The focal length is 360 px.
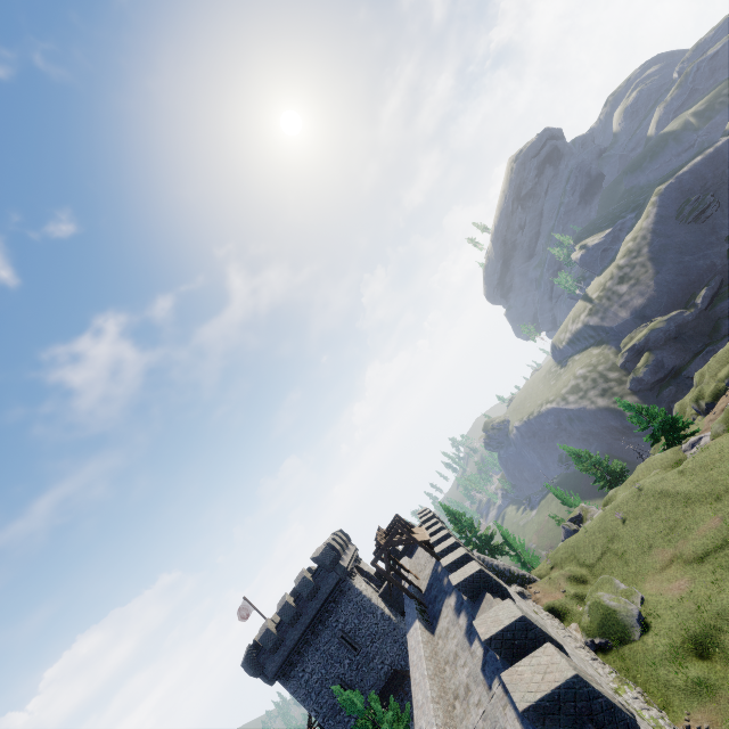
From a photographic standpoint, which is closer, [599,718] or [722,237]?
[599,718]

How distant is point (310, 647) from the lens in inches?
1248

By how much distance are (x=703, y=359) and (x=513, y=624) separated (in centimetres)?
8560

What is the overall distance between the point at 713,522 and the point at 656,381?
60658 mm

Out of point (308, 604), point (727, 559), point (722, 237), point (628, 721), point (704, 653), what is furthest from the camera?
point (722, 237)

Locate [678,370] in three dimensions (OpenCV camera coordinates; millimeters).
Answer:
(61880, 1235, 71875)

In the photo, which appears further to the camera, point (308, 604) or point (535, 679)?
point (308, 604)

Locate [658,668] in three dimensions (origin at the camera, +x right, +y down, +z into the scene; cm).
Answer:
(1554, 1602, 1923)

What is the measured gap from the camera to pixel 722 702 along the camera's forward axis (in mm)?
16453

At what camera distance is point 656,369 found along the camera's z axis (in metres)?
72.5

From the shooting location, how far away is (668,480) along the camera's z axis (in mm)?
30516

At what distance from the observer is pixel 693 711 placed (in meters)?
16.8

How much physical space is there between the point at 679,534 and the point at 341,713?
2992 cm

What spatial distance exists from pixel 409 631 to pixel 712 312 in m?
89.3

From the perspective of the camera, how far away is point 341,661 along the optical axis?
3125 cm

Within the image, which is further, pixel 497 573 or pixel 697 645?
pixel 497 573

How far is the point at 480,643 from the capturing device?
47.1 feet

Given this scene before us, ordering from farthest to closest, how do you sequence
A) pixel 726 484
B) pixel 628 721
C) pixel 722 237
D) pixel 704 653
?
1. pixel 722 237
2. pixel 726 484
3. pixel 704 653
4. pixel 628 721

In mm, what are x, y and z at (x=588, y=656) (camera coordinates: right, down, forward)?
(13500, 17622, 21984)

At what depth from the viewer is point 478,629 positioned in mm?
10430

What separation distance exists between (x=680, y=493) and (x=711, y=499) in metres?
2.53

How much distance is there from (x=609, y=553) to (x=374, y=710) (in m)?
22.7

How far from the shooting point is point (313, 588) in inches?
1265
